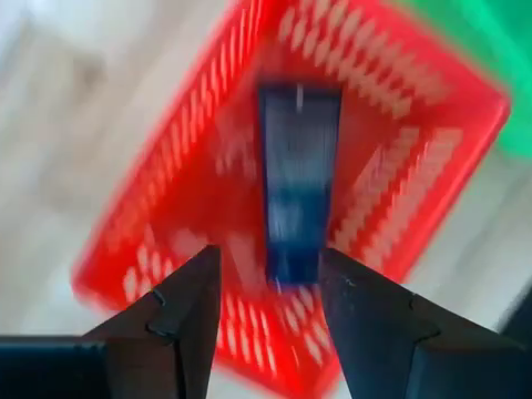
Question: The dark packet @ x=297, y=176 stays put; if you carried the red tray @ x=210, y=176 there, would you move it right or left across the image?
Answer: right

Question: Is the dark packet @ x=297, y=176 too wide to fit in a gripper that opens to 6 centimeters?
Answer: no

